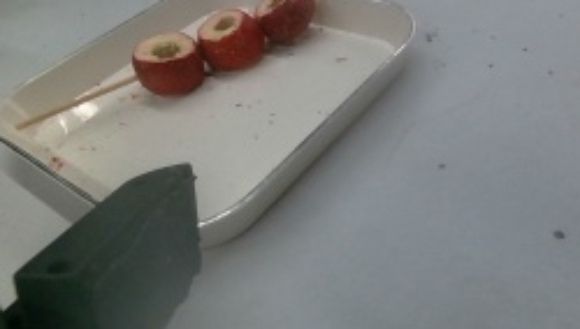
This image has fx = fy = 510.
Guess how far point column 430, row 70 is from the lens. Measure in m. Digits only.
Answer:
0.215
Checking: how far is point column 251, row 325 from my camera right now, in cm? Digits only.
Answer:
14.8
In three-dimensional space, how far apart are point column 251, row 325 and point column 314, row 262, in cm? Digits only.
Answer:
2.6
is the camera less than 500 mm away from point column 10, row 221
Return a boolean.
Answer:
true
